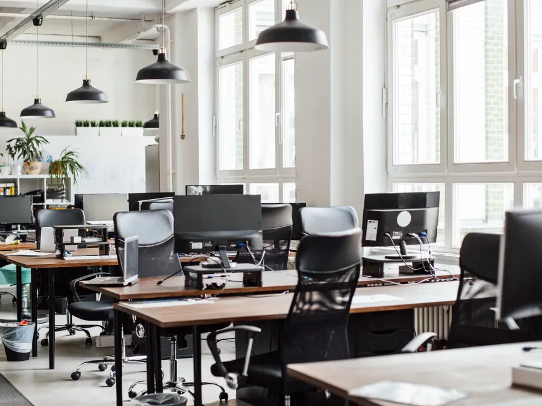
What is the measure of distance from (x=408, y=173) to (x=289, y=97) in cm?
214

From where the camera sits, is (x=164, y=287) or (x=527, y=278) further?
(x=164, y=287)

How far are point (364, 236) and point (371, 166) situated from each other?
2020mm

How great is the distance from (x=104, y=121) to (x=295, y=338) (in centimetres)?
955

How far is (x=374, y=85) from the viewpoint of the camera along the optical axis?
7160mm

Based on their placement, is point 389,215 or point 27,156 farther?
point 27,156

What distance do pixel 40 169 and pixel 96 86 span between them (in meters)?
2.28

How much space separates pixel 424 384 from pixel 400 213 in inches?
113

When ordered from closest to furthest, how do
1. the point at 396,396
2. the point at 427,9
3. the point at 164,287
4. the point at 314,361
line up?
1. the point at 396,396
2. the point at 314,361
3. the point at 164,287
4. the point at 427,9

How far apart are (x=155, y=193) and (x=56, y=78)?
15.7 ft

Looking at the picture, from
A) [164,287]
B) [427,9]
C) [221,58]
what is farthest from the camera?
[221,58]

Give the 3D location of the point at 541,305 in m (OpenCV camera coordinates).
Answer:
(0.82, 0.31, 2.35)

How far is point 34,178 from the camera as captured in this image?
11.2 m

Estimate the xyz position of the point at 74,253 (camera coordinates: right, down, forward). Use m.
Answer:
(-1.67, 0.43, 6.57)

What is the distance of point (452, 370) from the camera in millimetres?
2587

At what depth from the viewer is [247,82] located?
933 centimetres

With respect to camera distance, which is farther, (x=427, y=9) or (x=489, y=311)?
(x=427, y=9)

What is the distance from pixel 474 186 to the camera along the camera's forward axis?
6.36 meters

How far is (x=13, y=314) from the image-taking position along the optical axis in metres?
8.74

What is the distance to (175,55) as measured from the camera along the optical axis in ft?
34.7

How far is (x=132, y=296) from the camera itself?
4.34m

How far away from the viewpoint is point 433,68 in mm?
6765

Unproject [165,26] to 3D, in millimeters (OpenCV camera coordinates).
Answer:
(-1414, -2368, 10317)
